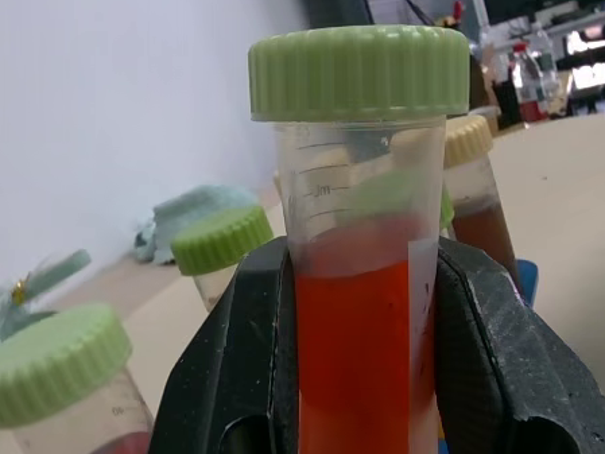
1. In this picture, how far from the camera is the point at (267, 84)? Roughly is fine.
3in
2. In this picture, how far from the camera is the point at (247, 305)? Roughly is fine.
3in
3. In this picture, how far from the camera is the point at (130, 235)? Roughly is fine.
30in
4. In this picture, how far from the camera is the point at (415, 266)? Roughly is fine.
3in
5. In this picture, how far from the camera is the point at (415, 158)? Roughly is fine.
3in
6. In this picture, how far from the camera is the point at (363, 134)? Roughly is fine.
3in
